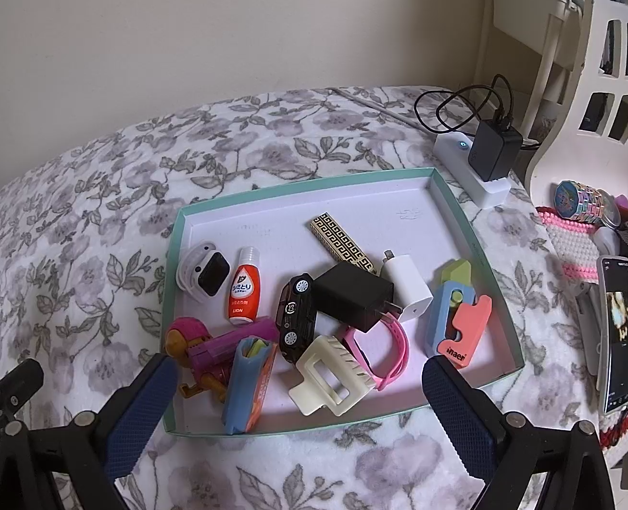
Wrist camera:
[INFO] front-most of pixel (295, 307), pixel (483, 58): Pixel (295, 307)
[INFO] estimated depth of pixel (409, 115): 43 cm
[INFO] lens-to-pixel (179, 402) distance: 21 cm
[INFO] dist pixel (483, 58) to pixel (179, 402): 75 cm
